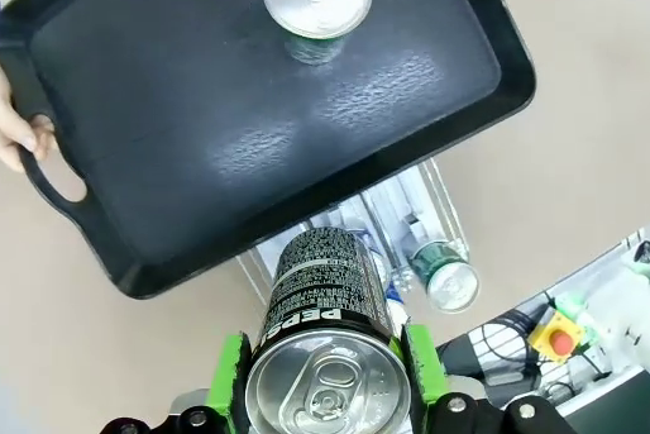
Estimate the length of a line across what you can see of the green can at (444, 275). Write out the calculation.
Real size ≈ 4.7 cm
Edges: (427, 293), (462, 258)
Size in pixels = √((462 - 427)² + (293 - 258)²) = 49 px
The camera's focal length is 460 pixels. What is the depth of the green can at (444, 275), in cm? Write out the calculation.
Distance from the camera = focal length × real size / size in pixels = 460 × 4.7 / 49 = 44.1 cm
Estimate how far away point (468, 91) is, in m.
0.358
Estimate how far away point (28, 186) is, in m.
0.549
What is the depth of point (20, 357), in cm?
62.3
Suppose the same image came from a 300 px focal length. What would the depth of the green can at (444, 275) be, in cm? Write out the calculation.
Distance from the camera = focal length × real size / size in pixels = 300 × 4.7 / 49 = 28.8 cm
